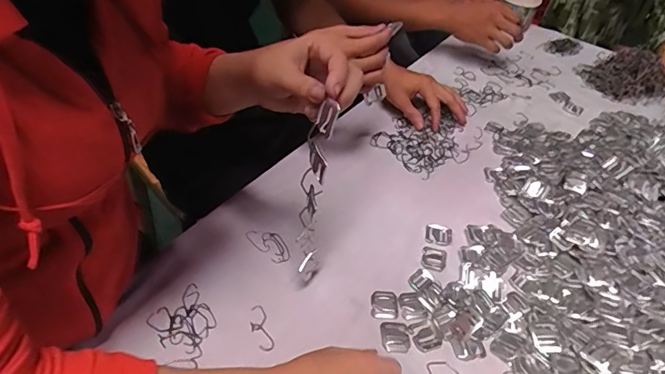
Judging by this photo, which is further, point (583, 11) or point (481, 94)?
point (583, 11)

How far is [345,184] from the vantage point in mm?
679

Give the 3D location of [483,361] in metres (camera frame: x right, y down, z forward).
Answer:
(0.163, 0.187, 0.498)

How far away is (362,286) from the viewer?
0.55 meters

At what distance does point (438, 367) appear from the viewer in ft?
1.61

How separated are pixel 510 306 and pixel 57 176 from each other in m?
0.48

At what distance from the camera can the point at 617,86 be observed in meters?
0.91

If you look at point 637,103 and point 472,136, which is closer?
point 472,136

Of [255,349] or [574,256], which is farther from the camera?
[574,256]

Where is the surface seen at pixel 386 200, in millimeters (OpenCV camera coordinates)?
(78, 19, 665)

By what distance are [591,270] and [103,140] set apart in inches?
21.75

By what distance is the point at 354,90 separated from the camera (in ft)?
1.27

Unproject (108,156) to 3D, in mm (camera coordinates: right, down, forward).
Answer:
(-156, -21, 323)

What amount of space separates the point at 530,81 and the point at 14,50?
91.0cm

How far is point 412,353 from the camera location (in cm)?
49.9

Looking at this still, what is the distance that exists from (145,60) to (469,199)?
0.48m

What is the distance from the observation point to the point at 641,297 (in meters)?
0.52

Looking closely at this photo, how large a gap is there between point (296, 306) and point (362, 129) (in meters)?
0.36

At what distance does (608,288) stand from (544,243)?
0.09 m

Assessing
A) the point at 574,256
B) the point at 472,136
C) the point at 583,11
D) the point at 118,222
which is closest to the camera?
the point at 118,222

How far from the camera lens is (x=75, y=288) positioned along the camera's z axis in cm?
40.5

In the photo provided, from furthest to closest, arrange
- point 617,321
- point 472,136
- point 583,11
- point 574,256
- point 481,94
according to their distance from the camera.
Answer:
1. point 583,11
2. point 481,94
3. point 472,136
4. point 574,256
5. point 617,321

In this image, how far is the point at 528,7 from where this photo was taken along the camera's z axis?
106.3cm
